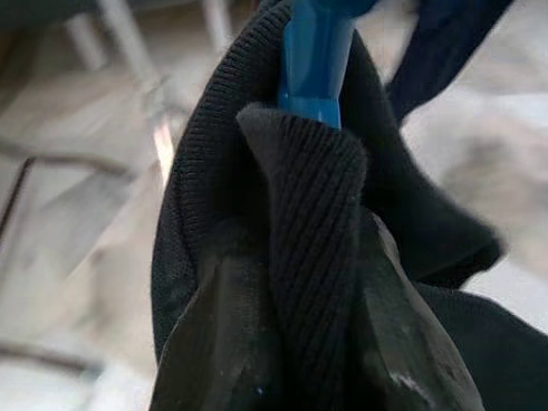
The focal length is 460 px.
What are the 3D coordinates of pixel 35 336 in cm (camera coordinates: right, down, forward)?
(-44.3, 24.4, 82.1)

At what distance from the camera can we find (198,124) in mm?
96

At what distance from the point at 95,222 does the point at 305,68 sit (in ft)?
3.204

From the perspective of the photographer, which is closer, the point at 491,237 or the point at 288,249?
the point at 288,249

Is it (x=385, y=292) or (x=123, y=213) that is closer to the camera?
(x=385, y=292)

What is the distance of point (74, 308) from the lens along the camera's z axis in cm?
84.8

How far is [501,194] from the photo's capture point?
35.26 inches

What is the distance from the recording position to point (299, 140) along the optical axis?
6.1cm

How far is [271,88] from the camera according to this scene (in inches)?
3.62

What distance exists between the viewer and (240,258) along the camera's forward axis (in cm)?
6.9

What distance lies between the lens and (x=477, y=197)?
0.898 metres

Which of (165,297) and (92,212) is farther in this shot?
(92,212)

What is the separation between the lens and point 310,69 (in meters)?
0.071

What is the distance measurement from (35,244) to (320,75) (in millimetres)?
1023

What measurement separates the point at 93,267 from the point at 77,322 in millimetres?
115

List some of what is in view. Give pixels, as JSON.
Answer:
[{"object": "blue plastic hanger", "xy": [320, 40]}]

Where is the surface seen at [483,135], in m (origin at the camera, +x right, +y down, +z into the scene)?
(0.451, -0.150, 0.983)

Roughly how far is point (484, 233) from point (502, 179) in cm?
87.9
